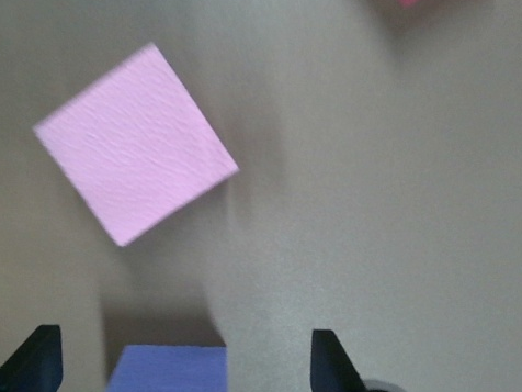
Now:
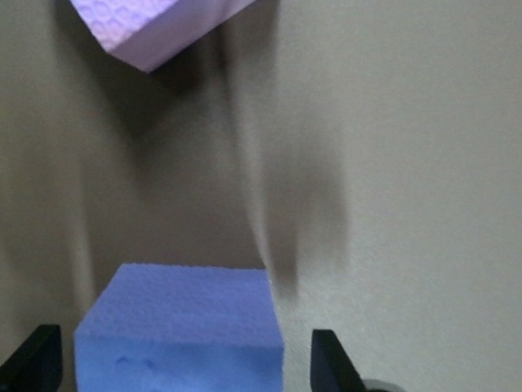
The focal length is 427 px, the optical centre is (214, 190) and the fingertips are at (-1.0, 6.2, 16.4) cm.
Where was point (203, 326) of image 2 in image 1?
out of view
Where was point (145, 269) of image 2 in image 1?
[142, 350]
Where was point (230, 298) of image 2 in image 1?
[200, 372]
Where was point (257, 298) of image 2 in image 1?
[217, 371]
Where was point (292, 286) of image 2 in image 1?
[244, 358]
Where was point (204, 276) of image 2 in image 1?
[183, 354]
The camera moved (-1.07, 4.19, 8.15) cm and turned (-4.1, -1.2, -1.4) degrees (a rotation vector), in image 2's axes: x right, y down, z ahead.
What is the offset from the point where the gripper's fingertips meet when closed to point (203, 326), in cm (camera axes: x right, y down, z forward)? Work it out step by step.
In image 1: out of view, so can't triangulate
Estimated depth ≈ 12.6 cm
Right of the camera = (x − centre x) × depth ÷ focal length = (203 − 214) × 12.6 ÷ 427 = -0.3 cm
Down from the camera = (y − centre y) × depth ÷ focal length = (326 − 190) × 12.6 ÷ 427 = 4.0 cm
Offset = (right, down, depth) − fingertips = (-0.3, 4.0, 12.6) − (-1.0, 6.2, 16.4) = (0.7, -2.2, -3.8) cm
Between the fingers? no
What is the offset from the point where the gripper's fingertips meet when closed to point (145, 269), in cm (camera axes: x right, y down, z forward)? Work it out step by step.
In image 1: (142, 350)
Lens distortion: small
Without the rotation = (142, 350) rotated by (4.1, 1.2, 1.4) degrees = (149, 314)
Shift in y = 314 − 269 = 45 px
Pixels from centre = 314 − 190 = 124 px
Depth = (focal length × move down − pixels from centre × move ahead) ÷ shift = (427 × 4.19 − 124 × 8.15) ÷ 45 = (1789.13 − 1010.6) ÷ 45 = 778.53 ÷ 45 = 17.3 cm
Right of the camera = (x − centre x) × depth ÷ focal length = (145 − 214) × 17.3 ÷ 427 = -2.8 cm
Down from the camera = (y − centre y) × depth ÷ focal length = (269 − 190) × 17.3 ÷ 427 = 3.2 cm
Offset = (right, down, depth) − fingertips = (-2.8, 3.2, 17.3) − (-1.0, 6.2, 16.4) = (-1.8, -3.0, 0.9) cm
Between the fingers? no
